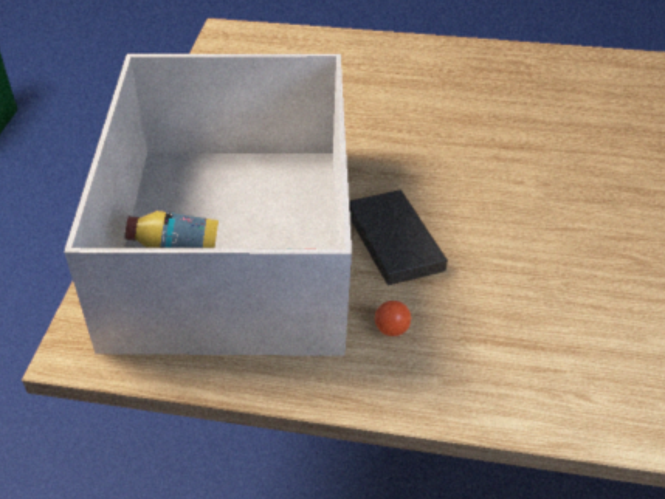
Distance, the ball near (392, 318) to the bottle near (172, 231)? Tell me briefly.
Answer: 11.2 inches or so.
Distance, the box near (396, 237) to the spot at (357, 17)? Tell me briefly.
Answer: 77.2 inches or so.
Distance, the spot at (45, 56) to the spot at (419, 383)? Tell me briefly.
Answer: 85.3 inches or so.
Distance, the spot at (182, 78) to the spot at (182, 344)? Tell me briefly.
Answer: 16.2 inches or so.
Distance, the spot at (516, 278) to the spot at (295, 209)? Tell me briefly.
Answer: 12.5 inches or so.
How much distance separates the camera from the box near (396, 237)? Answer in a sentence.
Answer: That's 41.1 inches.
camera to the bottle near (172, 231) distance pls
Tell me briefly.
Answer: Around 36.8 inches.
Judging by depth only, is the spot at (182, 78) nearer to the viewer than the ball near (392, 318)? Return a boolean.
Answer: False
